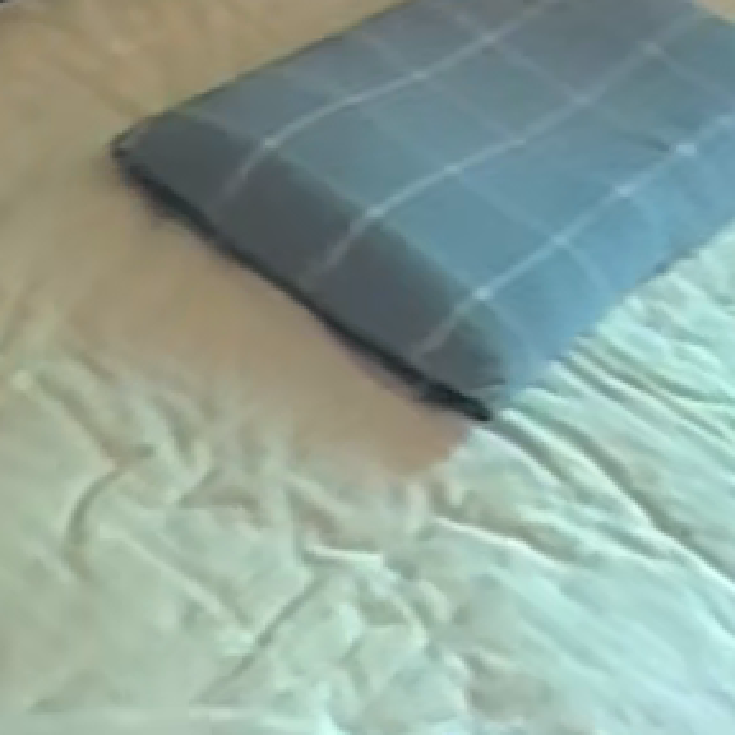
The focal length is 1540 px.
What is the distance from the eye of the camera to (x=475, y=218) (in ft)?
4.287

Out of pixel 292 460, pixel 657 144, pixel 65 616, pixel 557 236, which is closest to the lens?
pixel 65 616

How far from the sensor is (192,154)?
131.6cm

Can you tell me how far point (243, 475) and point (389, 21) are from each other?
0.587m

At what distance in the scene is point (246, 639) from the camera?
1.063 meters

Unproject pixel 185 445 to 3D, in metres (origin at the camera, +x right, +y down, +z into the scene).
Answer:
(-0.139, 0.059, 1.174)

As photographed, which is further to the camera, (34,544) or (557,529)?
(557,529)

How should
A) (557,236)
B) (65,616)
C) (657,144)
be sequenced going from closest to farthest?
(65,616)
(557,236)
(657,144)

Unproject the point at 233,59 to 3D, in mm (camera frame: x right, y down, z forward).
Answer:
(-129, -297, 1476)

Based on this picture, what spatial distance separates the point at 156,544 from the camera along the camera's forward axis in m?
1.097

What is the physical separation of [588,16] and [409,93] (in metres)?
0.265

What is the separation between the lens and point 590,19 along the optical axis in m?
1.569

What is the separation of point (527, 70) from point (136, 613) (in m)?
0.711

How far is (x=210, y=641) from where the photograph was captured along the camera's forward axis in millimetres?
1055

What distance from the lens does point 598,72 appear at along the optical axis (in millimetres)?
1519

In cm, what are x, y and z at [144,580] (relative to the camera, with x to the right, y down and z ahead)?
(-15.6, 14.9, 107.4)

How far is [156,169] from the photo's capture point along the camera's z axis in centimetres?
132.5

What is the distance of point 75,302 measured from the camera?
1243 mm

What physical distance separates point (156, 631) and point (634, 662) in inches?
13.25

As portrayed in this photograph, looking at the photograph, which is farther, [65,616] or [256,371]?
[256,371]

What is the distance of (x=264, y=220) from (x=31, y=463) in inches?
12.15

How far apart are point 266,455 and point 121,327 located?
0.548ft

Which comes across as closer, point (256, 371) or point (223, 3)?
point (256, 371)
